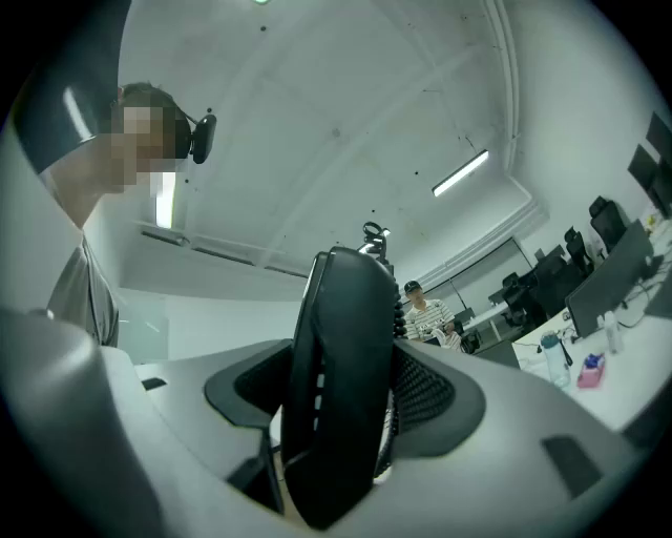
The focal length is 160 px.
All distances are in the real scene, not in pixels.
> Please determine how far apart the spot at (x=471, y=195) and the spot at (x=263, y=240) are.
4.55 meters
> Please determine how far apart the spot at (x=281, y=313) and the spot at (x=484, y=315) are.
3.88 meters
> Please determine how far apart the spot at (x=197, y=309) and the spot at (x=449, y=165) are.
4.85 meters
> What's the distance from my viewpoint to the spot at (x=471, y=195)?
2.80 meters
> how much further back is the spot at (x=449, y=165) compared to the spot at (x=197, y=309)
0.69 meters
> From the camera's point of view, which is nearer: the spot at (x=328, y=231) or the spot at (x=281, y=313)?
the spot at (x=281, y=313)
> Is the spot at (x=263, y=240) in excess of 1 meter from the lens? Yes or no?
yes
